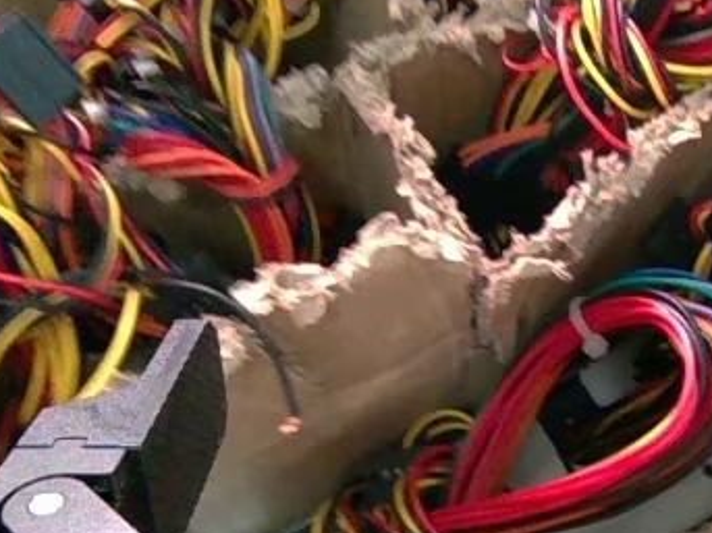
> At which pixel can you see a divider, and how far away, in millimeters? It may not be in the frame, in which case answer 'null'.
<405, 299>, 212 mm
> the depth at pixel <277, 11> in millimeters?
roughly 248 mm
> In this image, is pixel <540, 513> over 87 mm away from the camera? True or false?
true
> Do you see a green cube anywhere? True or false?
false
